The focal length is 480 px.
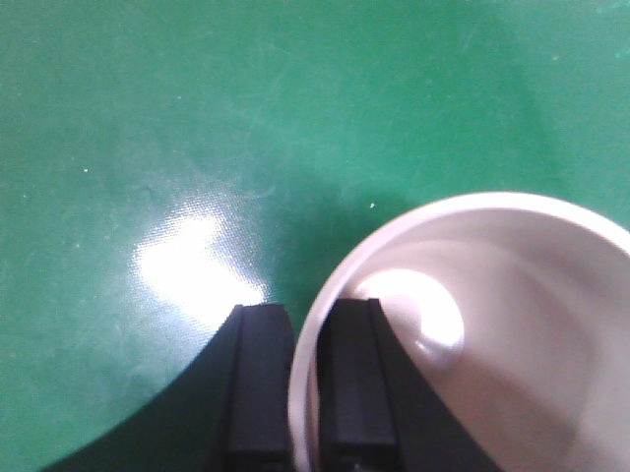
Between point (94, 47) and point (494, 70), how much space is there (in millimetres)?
171

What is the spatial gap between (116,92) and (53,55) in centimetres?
3.1

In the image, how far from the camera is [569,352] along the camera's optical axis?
0.405 feet

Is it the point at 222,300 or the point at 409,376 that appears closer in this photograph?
the point at 409,376

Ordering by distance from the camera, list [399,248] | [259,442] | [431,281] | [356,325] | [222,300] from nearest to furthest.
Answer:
[259,442] → [356,325] → [399,248] → [431,281] → [222,300]

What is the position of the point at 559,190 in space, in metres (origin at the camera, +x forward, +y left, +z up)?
(0.201, -0.104, 0.010)

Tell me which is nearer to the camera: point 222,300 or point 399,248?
point 399,248

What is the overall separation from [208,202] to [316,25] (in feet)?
0.29

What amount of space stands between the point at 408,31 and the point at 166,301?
0.499 ft

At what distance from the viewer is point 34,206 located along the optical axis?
0.20 meters

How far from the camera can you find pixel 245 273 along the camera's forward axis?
19.8 cm

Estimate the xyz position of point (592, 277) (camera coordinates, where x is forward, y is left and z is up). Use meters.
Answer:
(0.110, -0.064, -0.014)

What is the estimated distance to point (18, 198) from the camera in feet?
0.66

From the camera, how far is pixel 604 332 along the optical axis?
11.4cm

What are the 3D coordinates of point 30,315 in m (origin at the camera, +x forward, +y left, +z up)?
(0.197, 0.111, -0.041)

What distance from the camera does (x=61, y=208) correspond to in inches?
7.96

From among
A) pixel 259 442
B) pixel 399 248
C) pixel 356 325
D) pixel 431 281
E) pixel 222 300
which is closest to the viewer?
pixel 259 442

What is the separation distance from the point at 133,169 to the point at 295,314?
91mm

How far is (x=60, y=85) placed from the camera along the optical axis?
0.21m

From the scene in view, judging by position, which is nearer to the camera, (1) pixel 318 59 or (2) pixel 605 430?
(2) pixel 605 430

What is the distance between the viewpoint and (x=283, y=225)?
0.20m

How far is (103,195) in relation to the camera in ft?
0.67

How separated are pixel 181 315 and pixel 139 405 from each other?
3.8 cm
